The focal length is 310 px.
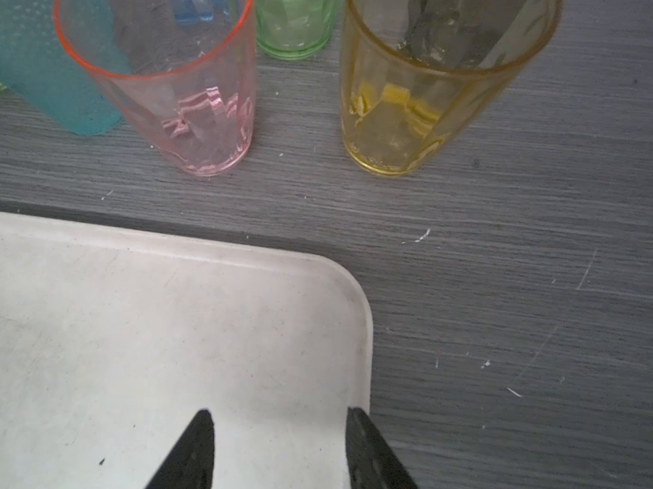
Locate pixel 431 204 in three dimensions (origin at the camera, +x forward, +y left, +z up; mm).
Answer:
(204, -64, 23)

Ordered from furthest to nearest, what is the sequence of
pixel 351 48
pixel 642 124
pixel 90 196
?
1. pixel 642 124
2. pixel 90 196
3. pixel 351 48

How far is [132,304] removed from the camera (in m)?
0.17

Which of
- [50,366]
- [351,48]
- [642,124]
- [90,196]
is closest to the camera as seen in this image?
[351,48]

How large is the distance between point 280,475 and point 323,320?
0.07 meters

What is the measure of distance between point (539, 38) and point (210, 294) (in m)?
0.18

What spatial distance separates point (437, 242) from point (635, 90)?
0.577ft

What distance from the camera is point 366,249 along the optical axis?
0.19m

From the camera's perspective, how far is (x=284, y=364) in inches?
6.68

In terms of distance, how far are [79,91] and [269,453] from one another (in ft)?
0.71

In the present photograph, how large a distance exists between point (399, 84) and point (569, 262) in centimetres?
14.8

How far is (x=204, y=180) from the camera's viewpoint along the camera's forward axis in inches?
7.81

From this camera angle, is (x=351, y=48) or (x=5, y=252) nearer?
(x=351, y=48)

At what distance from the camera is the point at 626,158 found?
22.2 cm

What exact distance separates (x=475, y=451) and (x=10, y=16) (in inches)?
11.35

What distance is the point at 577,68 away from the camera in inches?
9.52

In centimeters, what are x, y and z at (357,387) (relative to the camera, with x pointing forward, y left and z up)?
(16.8, -1.5, -7.0)

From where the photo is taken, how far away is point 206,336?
0.558 feet

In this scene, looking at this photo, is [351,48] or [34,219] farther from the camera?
[34,219]

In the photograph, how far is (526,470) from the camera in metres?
0.17

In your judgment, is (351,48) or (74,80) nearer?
(351,48)

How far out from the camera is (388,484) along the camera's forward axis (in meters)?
0.07

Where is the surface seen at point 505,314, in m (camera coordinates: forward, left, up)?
(0.188, -0.098, -0.036)
